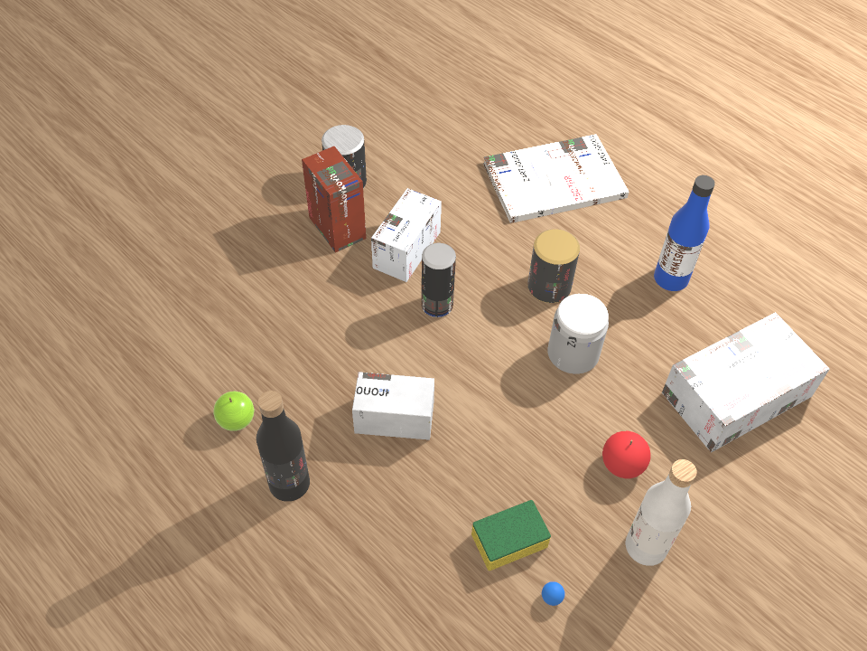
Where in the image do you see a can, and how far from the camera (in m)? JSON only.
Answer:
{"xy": [553, 265], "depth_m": 1.514}

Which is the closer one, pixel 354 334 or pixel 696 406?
pixel 696 406

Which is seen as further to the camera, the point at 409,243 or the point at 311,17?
the point at 311,17

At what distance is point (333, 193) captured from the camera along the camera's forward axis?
1539mm

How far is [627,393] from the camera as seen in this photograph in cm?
149.7

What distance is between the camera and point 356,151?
5.414 ft

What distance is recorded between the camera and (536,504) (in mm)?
1385

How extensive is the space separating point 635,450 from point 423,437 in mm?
313

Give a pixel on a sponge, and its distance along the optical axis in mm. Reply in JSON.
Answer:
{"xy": [510, 534], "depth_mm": 1314}

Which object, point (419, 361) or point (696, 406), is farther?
point (419, 361)

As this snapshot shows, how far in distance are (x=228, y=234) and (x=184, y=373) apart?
0.957 ft

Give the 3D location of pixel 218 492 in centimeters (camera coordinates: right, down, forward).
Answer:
(-31.3, 24.2, 138.7)

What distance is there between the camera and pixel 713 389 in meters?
1.409

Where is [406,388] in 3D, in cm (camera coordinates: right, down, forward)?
(-3.9, 9.3, 141.4)

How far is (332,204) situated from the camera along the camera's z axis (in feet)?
5.109

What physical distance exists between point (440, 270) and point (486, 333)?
0.151 m

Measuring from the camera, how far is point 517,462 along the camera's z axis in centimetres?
142.4

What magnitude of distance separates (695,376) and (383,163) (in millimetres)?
712

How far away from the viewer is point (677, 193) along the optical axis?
174.9cm
